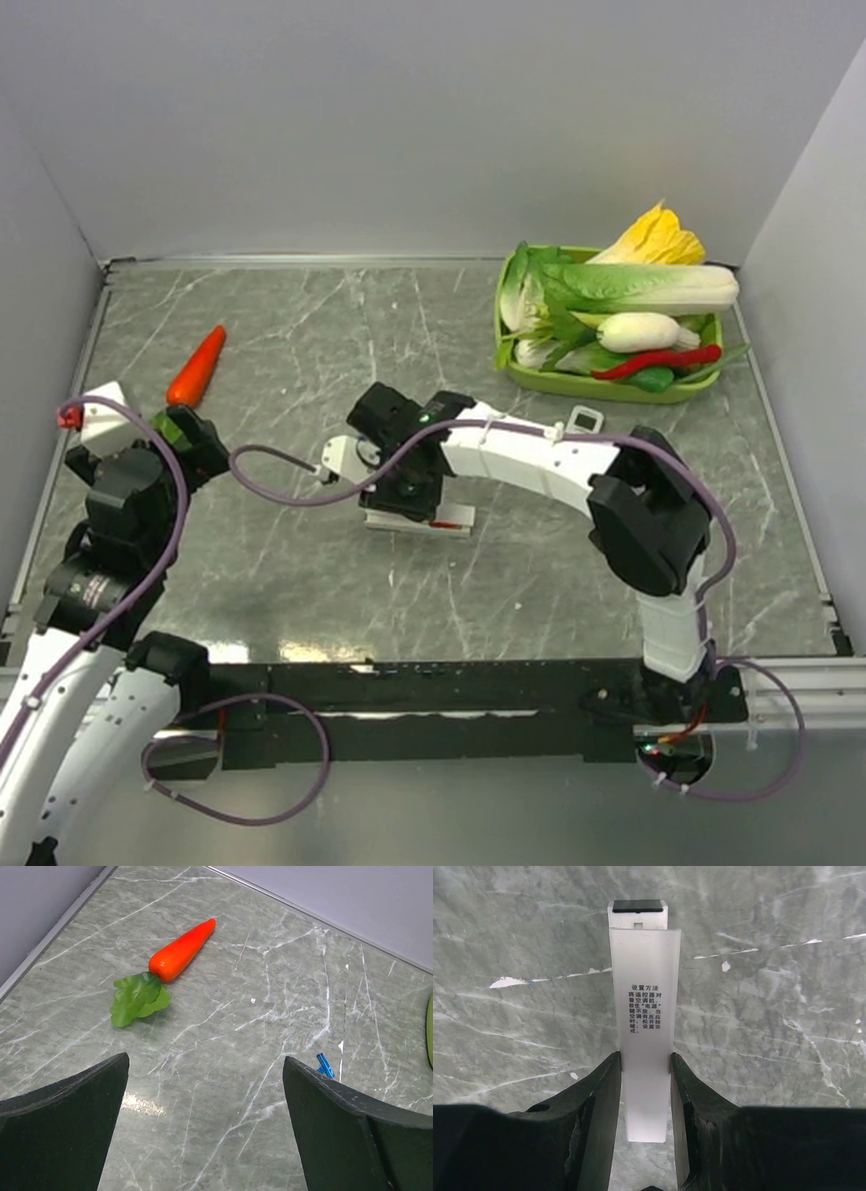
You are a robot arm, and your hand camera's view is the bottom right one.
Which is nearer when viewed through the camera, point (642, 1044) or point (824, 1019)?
point (642, 1044)

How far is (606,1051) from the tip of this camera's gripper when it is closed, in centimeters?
6.3

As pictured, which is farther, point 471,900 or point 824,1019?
point 824,1019

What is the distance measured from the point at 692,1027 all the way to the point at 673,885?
0.313 feet

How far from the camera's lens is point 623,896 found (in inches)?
5.68

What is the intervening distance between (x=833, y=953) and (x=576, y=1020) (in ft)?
0.581

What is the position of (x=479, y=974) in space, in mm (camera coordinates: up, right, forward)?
(32, -108, 163)

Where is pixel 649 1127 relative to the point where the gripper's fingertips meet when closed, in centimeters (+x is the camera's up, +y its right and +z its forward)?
(-5.0, 0.2, 3.4)

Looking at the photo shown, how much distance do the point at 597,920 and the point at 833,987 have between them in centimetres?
16.5

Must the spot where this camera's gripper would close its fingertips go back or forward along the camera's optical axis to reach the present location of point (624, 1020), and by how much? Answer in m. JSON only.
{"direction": "back", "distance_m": 0.020}

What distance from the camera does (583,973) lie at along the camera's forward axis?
0.549ft

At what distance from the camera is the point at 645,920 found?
0.352ft

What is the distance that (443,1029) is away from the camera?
0.183 metres

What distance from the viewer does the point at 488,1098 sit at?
22.2 centimetres

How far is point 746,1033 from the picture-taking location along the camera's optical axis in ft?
0.665

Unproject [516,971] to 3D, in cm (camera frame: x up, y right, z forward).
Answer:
(3.4, -8.5, 16.3)

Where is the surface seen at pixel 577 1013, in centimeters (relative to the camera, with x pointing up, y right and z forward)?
(0.9, -5.3, 18.3)

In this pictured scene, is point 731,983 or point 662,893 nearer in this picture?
point 662,893

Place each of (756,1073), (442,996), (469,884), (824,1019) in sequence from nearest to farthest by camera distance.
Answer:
(469,884) < (442,996) < (824,1019) < (756,1073)

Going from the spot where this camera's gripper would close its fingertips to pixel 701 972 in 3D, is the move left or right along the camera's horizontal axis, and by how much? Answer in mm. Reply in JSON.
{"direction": "right", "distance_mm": 36}

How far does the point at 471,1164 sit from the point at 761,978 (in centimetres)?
18.0

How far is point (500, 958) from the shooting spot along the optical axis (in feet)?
0.518

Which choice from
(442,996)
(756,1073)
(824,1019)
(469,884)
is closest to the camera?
(469,884)

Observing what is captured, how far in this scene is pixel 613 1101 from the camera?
0.107 meters

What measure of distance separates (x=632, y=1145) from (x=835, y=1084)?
0.205 meters

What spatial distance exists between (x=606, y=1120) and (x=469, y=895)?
0.138 meters

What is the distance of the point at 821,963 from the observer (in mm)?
175
